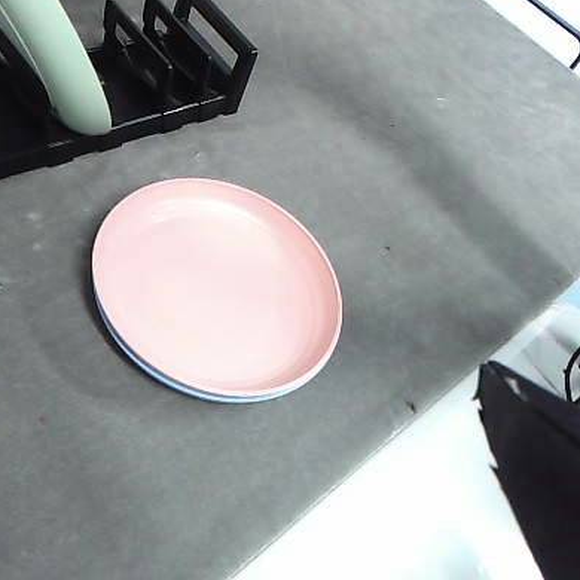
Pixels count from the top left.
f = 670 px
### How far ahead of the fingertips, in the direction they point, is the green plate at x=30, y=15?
14.7 inches

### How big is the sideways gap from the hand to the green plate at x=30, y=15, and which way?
Left by 5.5 inches

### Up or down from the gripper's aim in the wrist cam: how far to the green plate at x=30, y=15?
Up by 1.7 inches

